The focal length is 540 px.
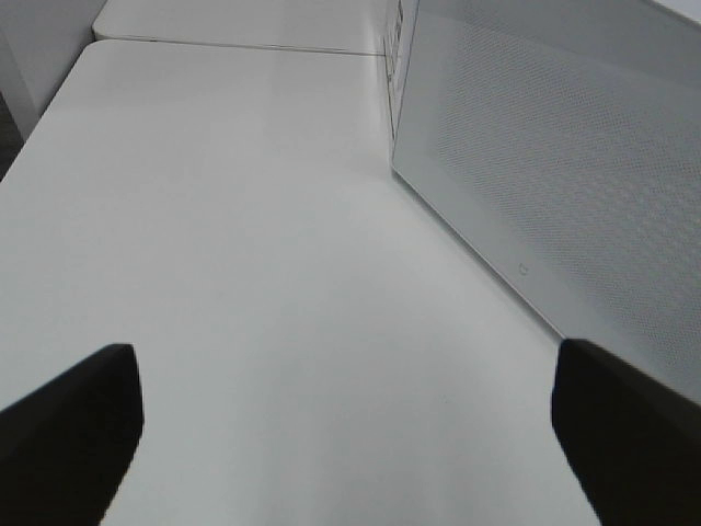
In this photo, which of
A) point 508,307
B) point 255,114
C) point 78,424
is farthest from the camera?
point 255,114

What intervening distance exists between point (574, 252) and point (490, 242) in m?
0.084

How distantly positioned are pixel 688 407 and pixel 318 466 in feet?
0.898

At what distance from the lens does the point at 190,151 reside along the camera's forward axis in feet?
1.742

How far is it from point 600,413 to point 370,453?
0.842 ft

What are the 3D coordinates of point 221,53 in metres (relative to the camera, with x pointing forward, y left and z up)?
(0.661, 0.154, 0.226)

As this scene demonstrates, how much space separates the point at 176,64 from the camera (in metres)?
0.639

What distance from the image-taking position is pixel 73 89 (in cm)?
59.4

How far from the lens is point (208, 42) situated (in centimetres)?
67.8

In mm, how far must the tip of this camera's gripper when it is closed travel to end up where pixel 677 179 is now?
244

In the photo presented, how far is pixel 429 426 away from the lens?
0.352 m

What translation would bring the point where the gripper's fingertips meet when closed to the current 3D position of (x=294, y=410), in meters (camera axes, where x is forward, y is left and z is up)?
(0.232, 0.035, -0.080)

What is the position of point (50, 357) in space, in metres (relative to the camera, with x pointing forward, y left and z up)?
(0.368, 0.201, -0.080)

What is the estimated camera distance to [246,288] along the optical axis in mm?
420

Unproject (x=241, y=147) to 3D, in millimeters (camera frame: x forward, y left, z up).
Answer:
(541, 107, 92)

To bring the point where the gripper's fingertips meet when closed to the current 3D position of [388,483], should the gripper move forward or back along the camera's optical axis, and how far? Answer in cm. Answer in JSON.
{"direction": "forward", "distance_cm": 20.4}

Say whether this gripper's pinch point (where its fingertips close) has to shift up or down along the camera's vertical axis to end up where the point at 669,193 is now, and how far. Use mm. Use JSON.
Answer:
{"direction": "up", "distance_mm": 56}

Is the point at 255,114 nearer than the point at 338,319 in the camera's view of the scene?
No

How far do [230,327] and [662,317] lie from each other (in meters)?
0.280

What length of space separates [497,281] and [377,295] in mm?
102

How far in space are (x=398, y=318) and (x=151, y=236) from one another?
0.215m

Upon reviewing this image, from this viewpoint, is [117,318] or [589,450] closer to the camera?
[589,450]

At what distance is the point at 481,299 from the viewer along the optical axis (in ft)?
1.404

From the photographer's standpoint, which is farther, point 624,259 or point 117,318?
point 117,318

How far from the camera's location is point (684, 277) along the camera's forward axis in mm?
299

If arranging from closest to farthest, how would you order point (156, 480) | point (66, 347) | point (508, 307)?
point (156, 480)
point (66, 347)
point (508, 307)

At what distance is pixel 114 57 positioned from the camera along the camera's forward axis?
0.642 meters
